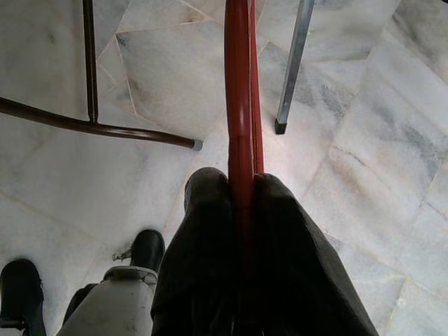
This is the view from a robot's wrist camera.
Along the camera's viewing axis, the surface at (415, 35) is 72 cm out.
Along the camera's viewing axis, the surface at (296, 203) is 7 cm out.
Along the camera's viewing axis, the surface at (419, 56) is 72 cm out.
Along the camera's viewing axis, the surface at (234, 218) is 8 cm out.
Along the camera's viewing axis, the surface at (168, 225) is 61 cm out.
